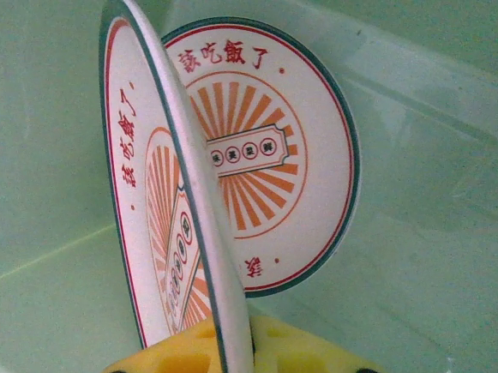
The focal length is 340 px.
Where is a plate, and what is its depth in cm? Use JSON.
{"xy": [270, 107], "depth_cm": 20.1}
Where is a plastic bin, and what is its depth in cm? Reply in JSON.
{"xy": [413, 293], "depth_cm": 20.7}
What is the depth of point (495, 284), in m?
0.186
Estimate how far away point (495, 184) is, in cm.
17.6
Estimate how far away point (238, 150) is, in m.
0.216
